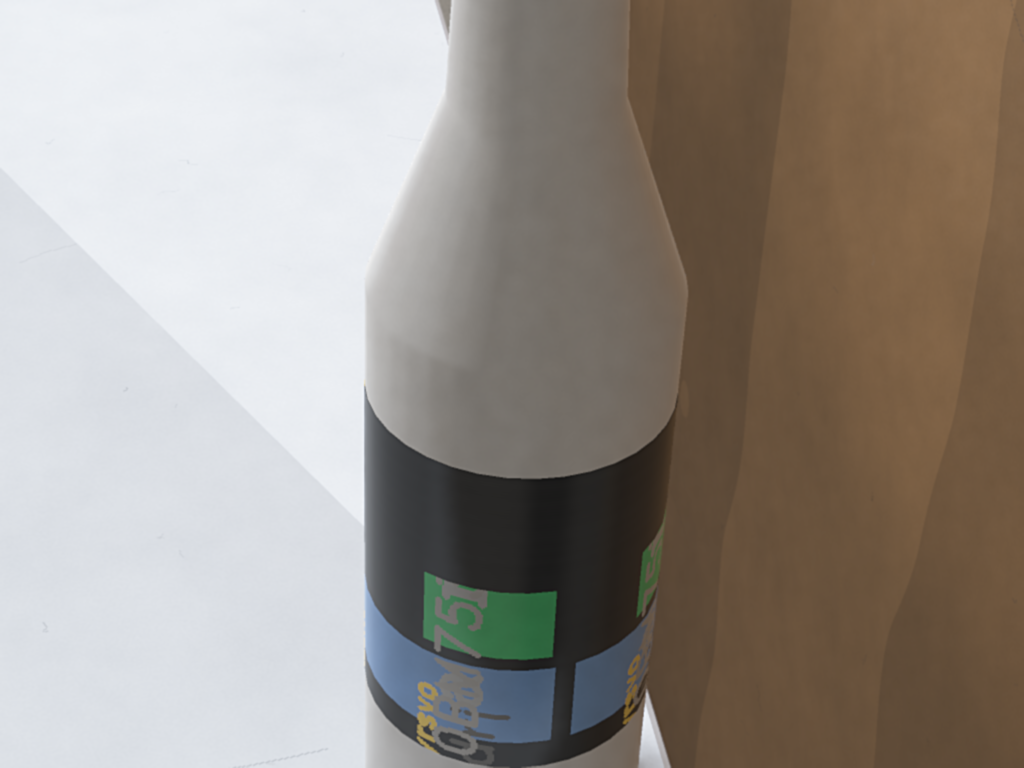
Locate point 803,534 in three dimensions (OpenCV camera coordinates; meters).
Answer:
(0.113, 0.058, 0.852)

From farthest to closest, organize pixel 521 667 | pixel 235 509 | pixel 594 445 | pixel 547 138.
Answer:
pixel 235 509 → pixel 521 667 → pixel 594 445 → pixel 547 138

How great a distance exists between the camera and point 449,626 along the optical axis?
423mm

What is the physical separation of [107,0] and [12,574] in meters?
0.309

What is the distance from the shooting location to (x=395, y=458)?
1.343ft

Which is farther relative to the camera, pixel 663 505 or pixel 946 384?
pixel 946 384

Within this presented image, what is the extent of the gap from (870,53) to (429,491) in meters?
0.378

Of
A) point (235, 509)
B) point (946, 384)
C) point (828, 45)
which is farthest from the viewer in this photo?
point (828, 45)

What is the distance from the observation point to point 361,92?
743mm

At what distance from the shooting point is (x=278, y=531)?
1.834 ft

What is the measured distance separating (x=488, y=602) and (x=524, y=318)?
0.209 feet

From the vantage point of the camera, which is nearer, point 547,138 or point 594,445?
point 547,138

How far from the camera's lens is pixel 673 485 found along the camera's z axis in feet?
3.500

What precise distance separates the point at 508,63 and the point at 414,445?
0.252ft

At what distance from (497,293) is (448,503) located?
0.046 meters

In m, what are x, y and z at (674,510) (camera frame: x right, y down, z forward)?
(0.079, 0.061, 1.068)

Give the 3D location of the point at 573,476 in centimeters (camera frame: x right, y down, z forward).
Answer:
(1.1, 1.7, 40.0)

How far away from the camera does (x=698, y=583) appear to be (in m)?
1.030

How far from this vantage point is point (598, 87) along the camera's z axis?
0.370m

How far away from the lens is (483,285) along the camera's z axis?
0.381 metres

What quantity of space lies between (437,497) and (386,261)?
0.045m

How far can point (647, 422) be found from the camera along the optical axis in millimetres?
404

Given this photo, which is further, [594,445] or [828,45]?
[828,45]
